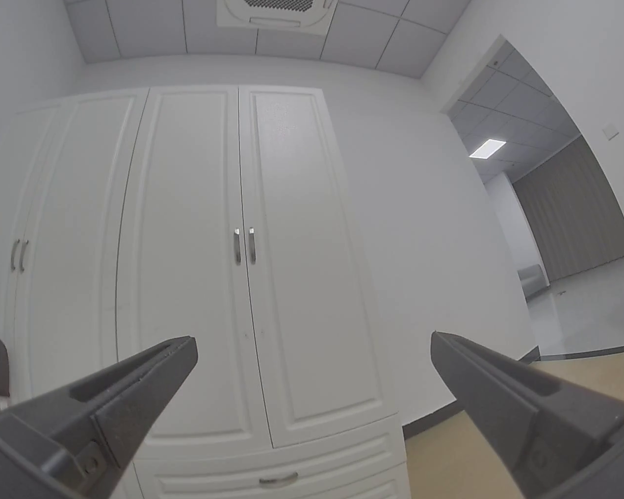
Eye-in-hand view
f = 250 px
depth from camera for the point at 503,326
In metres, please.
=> Maybe 1.572 metres.
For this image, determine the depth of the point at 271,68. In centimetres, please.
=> Looks like 176.8 centimetres.
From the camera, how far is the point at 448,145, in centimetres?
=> Its depth is about 198.4 centimetres.
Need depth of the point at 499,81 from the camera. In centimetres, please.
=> Looks like 231.3 centimetres.
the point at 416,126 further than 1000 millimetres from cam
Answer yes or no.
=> Yes.
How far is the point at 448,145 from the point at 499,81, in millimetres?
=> ~1669 millimetres
